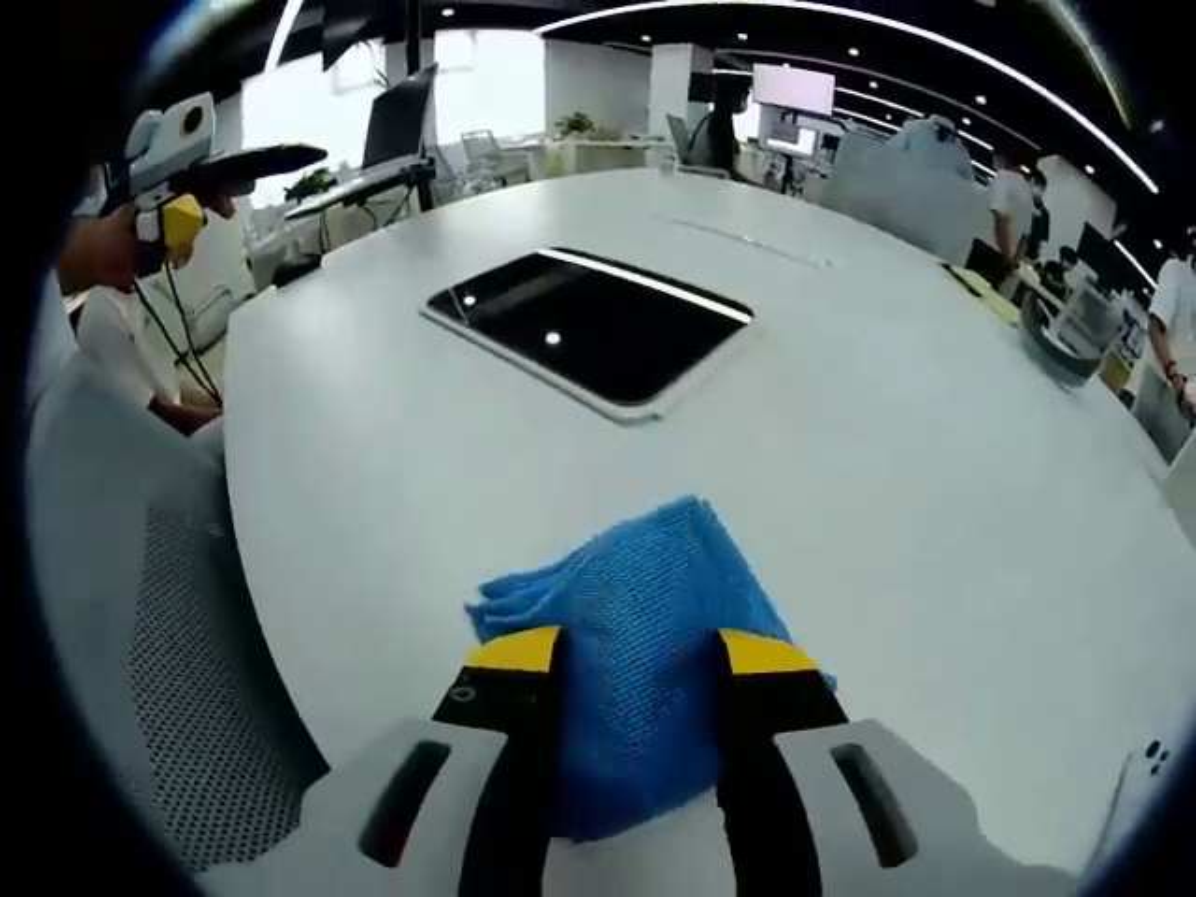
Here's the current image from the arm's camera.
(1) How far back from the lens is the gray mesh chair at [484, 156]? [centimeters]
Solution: 299.0 cm
